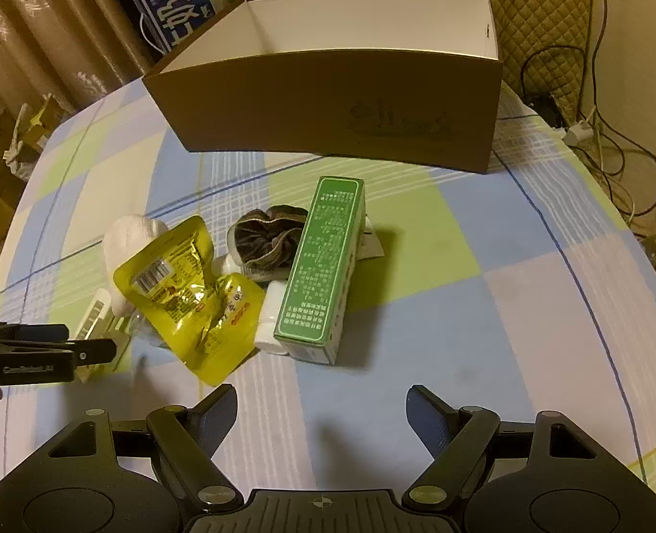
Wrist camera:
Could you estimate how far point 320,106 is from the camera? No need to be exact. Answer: ~30 centimetres
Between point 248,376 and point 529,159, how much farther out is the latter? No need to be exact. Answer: ~6 centimetres
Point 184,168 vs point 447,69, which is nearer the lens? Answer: point 447,69
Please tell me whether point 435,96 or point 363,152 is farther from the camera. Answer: point 363,152
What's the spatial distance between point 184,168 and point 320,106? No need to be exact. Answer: ~19 centimetres
